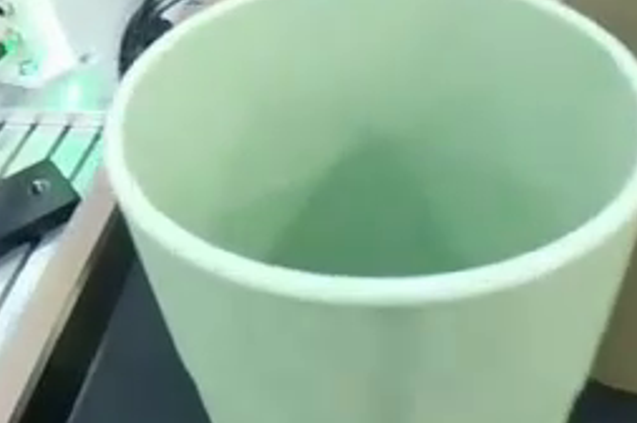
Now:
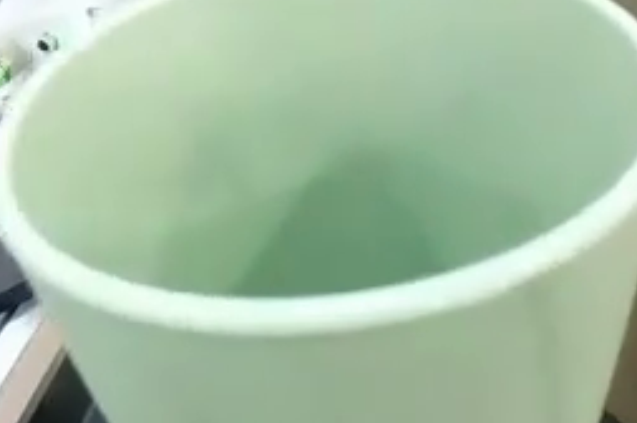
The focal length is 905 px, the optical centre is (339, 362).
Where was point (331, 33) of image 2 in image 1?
[360, 45]
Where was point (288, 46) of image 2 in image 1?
[324, 55]
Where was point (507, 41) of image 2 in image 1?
[512, 59]
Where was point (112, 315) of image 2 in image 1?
[246, 294]
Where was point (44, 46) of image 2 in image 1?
out of view
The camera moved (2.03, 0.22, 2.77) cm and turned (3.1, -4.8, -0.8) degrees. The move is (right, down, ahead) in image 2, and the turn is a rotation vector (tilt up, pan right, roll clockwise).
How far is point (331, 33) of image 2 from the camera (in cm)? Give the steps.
In image 1: (360, 45)
Lens distortion: too large to triangulate
Depth ≈ 14.2 cm
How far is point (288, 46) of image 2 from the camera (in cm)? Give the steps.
In image 1: (324, 55)
Lens distortion: too large to triangulate
Depth ≈ 14.3 cm
